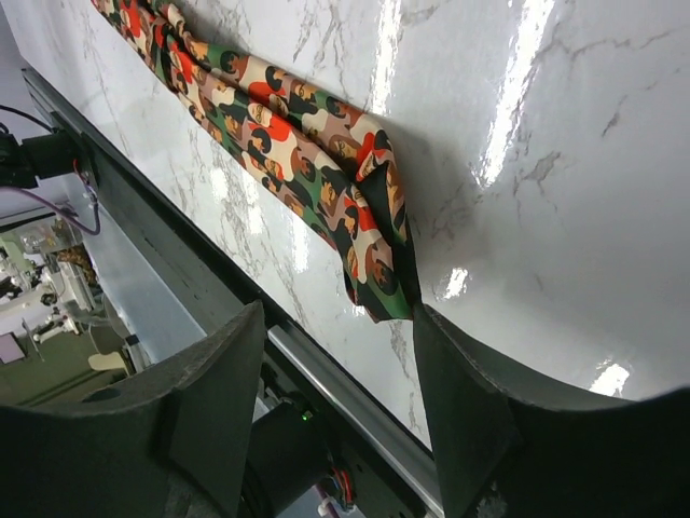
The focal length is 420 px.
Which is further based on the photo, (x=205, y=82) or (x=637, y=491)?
(x=205, y=82)

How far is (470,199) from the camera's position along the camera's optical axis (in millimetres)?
151

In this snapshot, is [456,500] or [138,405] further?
[456,500]

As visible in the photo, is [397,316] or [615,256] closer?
[615,256]

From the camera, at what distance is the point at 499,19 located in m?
0.121

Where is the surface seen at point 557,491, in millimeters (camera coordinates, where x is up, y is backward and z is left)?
(-31, -57, -29)

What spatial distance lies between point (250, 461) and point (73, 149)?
1.918 feet

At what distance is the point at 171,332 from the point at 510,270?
59.9 centimetres

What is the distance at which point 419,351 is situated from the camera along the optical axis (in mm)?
139

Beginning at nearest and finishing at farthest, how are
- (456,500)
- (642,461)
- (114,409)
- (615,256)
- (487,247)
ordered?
(642,461) → (114,409) → (456,500) → (615,256) → (487,247)

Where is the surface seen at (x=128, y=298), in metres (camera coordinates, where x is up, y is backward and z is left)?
(-0.077, -0.837, 0.428)

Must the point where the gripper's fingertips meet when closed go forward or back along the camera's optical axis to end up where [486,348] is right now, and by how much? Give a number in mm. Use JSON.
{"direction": "back", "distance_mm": 45}

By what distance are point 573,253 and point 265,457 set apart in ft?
0.775

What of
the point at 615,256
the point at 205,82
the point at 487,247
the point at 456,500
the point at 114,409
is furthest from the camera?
the point at 205,82

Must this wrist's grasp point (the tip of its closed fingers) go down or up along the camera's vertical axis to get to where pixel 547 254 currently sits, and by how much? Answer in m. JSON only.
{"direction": "up", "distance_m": 0.023}

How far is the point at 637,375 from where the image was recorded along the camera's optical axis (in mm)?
129

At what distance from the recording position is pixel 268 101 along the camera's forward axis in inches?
8.37

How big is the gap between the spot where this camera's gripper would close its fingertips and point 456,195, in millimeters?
63

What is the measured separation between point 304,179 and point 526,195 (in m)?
0.102

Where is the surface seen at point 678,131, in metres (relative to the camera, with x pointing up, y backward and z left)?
(0.031, -0.100, -0.080)

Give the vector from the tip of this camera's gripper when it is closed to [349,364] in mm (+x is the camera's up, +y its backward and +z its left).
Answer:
(-45, -118, -6)

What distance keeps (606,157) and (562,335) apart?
0.062 meters

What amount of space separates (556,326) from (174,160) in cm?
33.1

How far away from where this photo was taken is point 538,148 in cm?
12.6

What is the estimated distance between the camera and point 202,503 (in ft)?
0.279

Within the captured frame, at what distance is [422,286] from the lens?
0.188 meters

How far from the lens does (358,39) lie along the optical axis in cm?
16.2
